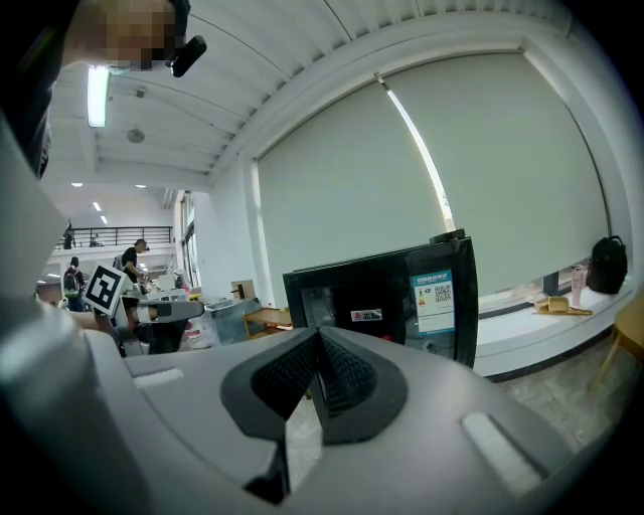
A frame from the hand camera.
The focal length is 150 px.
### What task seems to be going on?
Approaching a dark appliance with the gripper, though the exact task isn't clear

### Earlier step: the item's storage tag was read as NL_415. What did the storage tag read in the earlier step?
NL_415

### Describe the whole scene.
A grey gripper with black jaws points toward a dark, boxy appliance with a blue and white label, in front of large windows covered by pale blinds. On the right, a dark bag and a pink bottle sit on the window ledge. On the left, people are working in a bright, high-ceilinged room, and someone is close to the camera at the top left.

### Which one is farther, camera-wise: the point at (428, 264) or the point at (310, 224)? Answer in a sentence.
Measured from the camera, the farther of the point at (428, 264) and the point at (310, 224) is the point at (310, 224).

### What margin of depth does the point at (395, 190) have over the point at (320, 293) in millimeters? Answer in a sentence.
The difference in camera distance, the point at (395, 190) minus the point at (320, 293), is 634 millimeters.

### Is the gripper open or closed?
The gripper looks closed or nearly closed, with its dark jaws meeting at the tip.

